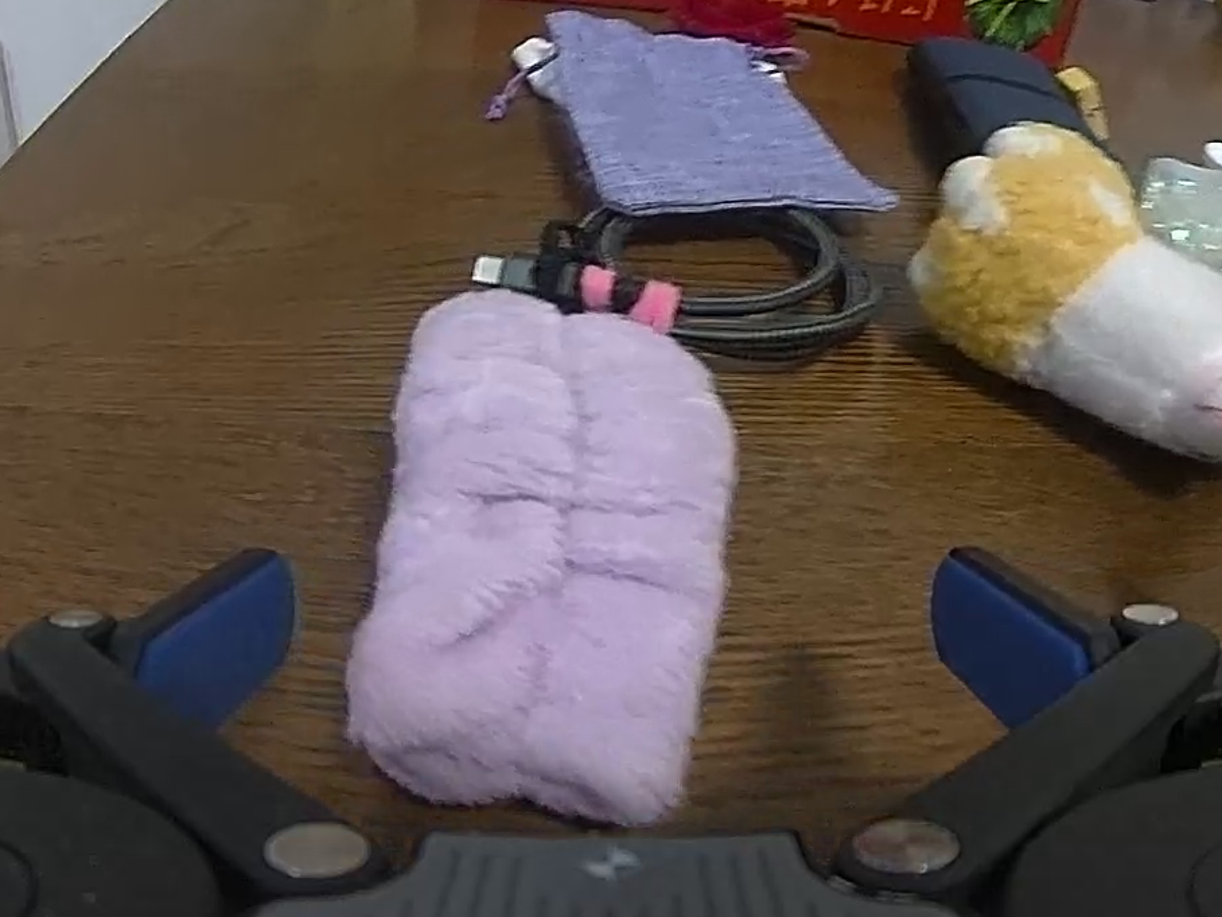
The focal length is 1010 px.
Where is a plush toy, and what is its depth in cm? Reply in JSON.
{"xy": [1035, 272], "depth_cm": 23.6}
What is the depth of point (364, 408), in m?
0.23
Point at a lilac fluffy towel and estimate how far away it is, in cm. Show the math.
Location: (534, 637)
Edge pixels: (384, 530), (723, 592)
Size in the image = √((723 − 384)² + (592 − 530)²) = 345 px
Actual size ≈ 5.2 cm
Depth = focal length × actual size / size in the image = 1010 × 5.2 / 345 = 15.2 cm
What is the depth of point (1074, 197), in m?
0.24
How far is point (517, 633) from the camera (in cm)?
14.0
